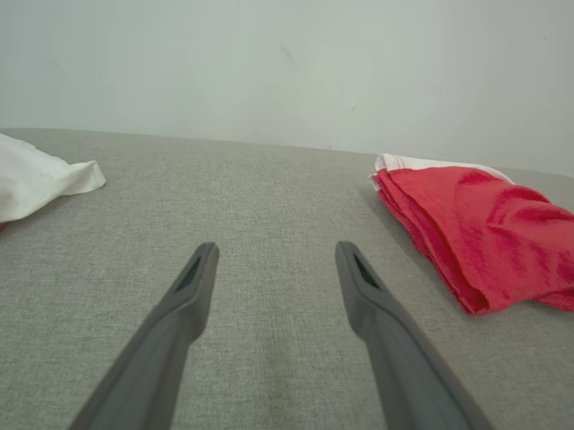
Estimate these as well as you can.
camera to pixel (12, 263) distance pls
No need to be exact.
17 cm
camera to pixel (393, 80) distance pls
No need to be exact.
62 cm
camera to pixel (97, 361) distance pls
No need to be exact.
13 cm
camera to pixel (535, 209) distance pls
No need to be exact.
24 cm
